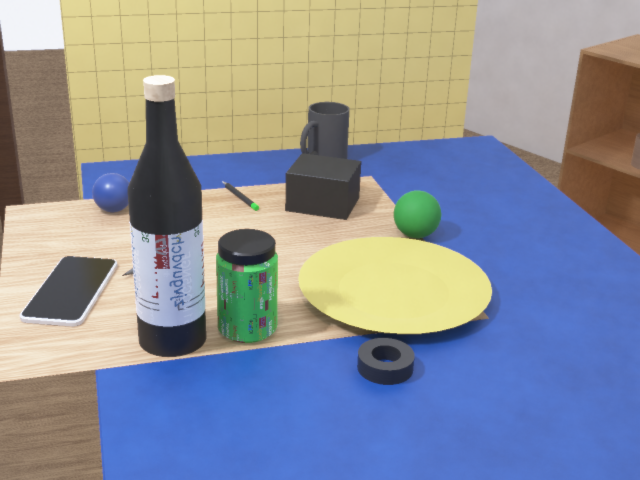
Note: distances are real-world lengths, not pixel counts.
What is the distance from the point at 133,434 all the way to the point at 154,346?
0.436 feet

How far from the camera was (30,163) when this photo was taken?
12.371 ft

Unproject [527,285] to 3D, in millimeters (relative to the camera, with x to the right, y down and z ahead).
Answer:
(267, 58, 1134)

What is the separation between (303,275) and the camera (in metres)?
1.11

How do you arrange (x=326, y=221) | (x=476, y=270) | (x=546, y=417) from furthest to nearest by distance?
(x=326, y=221) > (x=476, y=270) > (x=546, y=417)

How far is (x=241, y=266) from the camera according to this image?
94.9 cm

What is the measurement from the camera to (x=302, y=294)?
109.5 centimetres

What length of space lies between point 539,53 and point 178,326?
3273mm

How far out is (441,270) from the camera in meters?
1.15

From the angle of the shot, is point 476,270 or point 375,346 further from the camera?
point 476,270

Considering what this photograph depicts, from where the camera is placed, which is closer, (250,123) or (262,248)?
(262,248)

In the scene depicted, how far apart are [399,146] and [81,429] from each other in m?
1.20

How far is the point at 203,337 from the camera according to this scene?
988 millimetres

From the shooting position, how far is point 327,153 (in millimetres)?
1448

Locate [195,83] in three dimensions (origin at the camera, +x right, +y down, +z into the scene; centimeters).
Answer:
(-22.4, -28.2, 159.1)

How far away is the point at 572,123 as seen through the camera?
2.47 m

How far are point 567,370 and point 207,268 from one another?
46.6 cm

